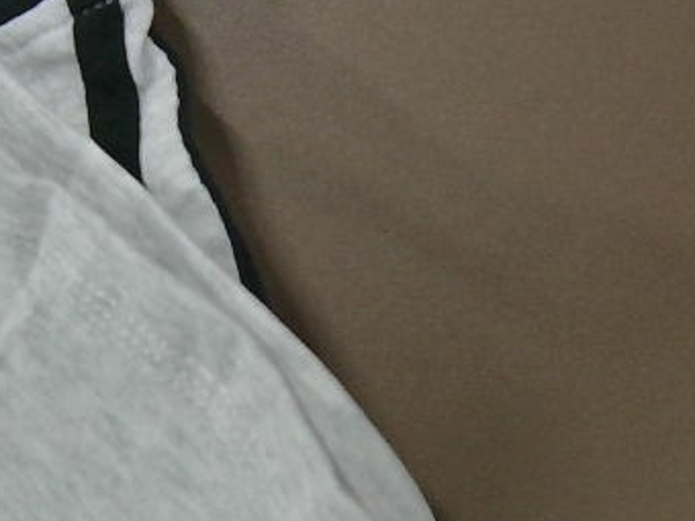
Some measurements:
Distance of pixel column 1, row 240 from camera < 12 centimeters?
no
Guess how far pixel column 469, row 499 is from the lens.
It's roughly 18.8 centimeters from the lens.
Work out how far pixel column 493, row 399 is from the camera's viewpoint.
That's 19.0 centimeters.
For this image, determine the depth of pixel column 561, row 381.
Maybe 18.9 centimeters.
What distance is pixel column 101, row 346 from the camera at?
It's 18.6 centimeters away.
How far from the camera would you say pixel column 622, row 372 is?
It's about 18.8 centimeters away.
